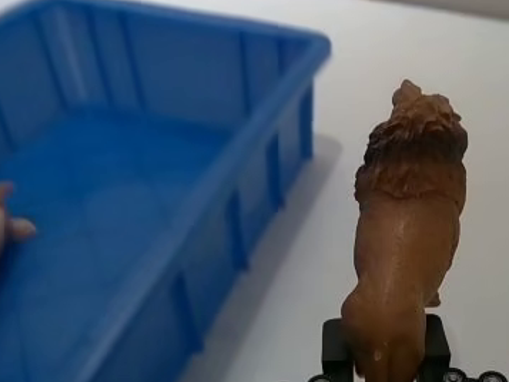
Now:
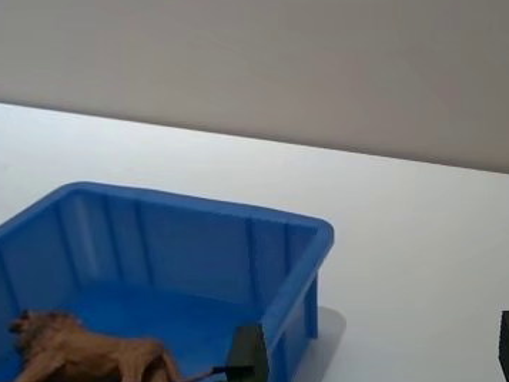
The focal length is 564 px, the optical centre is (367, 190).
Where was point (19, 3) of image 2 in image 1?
out of view
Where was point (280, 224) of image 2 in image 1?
[273, 37]
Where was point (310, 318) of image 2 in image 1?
[305, 137]
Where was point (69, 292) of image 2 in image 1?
[56, 112]
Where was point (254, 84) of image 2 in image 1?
out of view
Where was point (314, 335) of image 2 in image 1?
[309, 156]
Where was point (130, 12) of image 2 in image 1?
out of view
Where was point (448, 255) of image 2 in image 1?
[449, 94]
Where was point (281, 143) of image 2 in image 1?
out of view
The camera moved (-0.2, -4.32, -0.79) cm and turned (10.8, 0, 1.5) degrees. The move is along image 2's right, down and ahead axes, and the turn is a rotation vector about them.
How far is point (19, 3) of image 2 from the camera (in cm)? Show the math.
In image 1: out of view, so can't triangulate
Depth ≈ 60.1 cm
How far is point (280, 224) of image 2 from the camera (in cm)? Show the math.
In image 1: (273, 37)
Lens distortion: small
Corrected for the turn = (273, 37) rotated by (-10.8, 0, -1.5) degrees = (273, 149)
Shift in y = 149 - 224 = -75 px
Pixels from centre = 149 - 190 = -41 px
Depth = (focal length × move down - pixels from centre × move ahead) / shift = (564 × (-4.32) - (-41) × (-0.79)) / (-75) = (-2436.48 - 32.39) / (-75) = -2468.87 / (-75) = 32.9 cm
